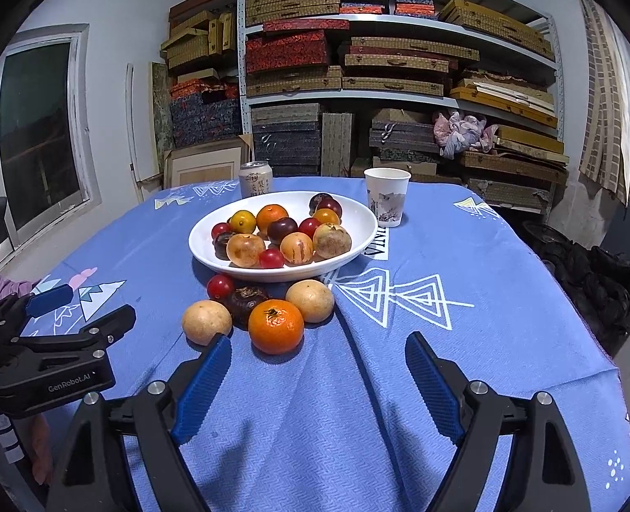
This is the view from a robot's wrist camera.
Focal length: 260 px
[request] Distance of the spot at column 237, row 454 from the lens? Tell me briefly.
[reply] Its depth is about 4.8 in.
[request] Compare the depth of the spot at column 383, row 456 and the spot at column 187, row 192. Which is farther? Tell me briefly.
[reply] The more distant is the spot at column 187, row 192.
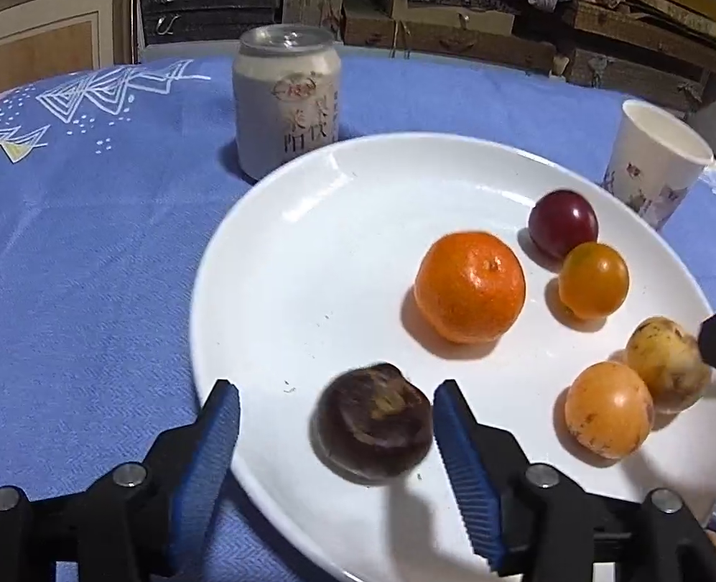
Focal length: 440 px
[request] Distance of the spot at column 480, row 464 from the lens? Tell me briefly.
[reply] Its depth is about 3.3 in.
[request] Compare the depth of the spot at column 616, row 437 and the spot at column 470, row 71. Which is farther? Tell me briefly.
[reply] The more distant is the spot at column 470, row 71.
